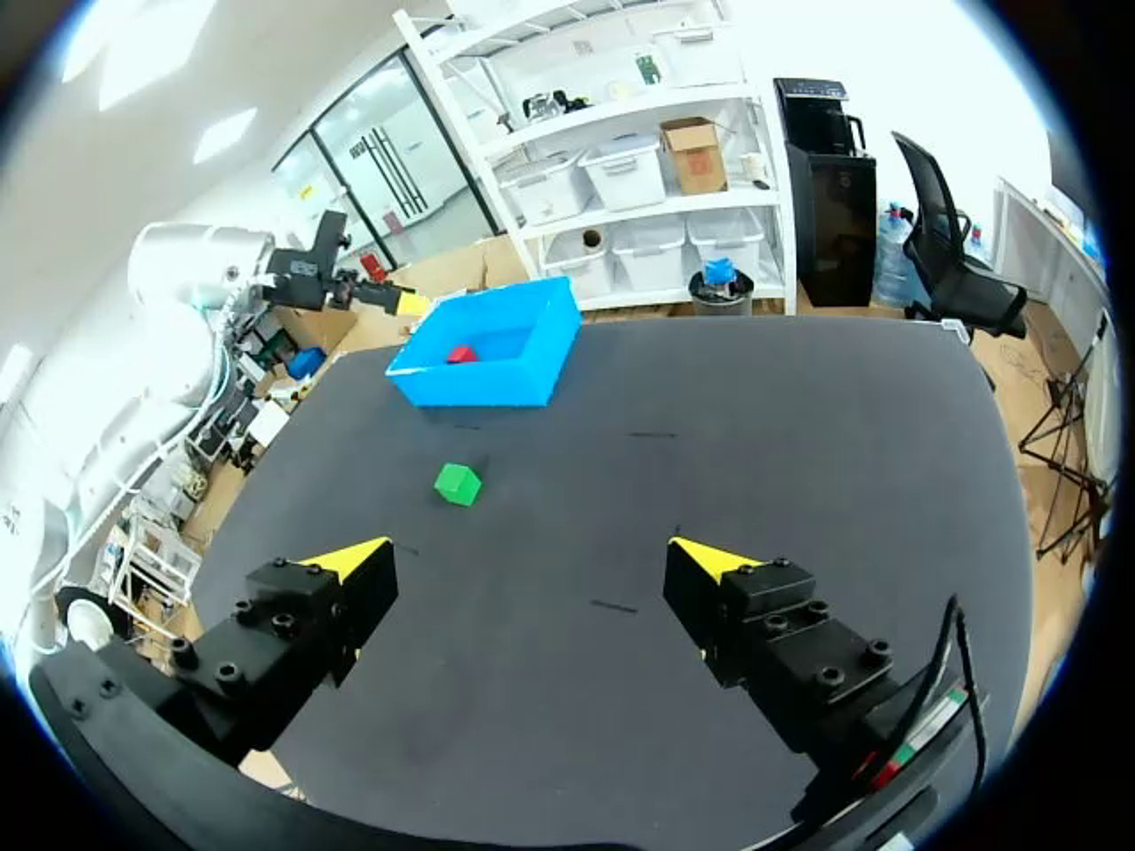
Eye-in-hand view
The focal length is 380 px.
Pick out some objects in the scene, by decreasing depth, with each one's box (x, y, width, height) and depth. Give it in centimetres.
1. cardboard box: [273, 307, 83, 46]; 306.0 cm
2. white plastic storage bin: [544, 229, 70, 72]; 152.7 cm
3. white plastic storage bin: [612, 215, 74, 76]; 136.2 cm
4. white plastic storage bin: [686, 207, 78, 75]; 125.6 cm
5. black trash can: [688, 271, 66, 45]; 125.4 cm
6. white plastic storage bin: [498, 152, 94, 73]; 125.3 cm
7. white plastic storage bin: [580, 133, 85, 78]; 108.5 cm
8. cardboard box: [660, 117, 67, 78]; 94.4 cm
9. blue box: [387, 277, 195, 129]; 53.4 cm
10. green cube: [434, 463, 48, 44]; 35.1 cm

